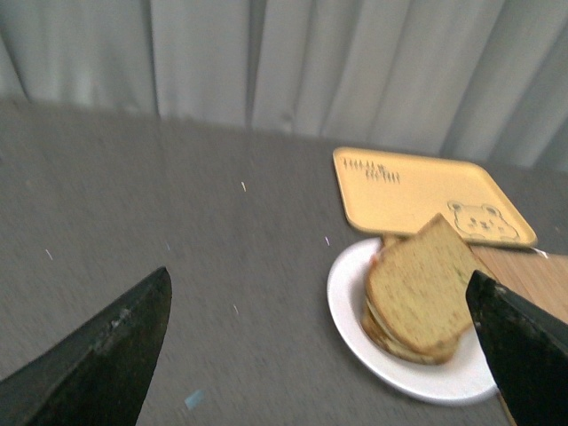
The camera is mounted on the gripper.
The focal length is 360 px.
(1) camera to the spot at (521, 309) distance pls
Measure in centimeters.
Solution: 8.1 cm
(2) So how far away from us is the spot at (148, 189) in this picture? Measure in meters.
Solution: 0.529 m
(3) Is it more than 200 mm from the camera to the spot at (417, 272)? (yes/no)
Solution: yes
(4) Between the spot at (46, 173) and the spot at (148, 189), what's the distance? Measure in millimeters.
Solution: 156 mm
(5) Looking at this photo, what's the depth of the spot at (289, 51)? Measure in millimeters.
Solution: 611 mm
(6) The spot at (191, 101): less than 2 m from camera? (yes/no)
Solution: yes
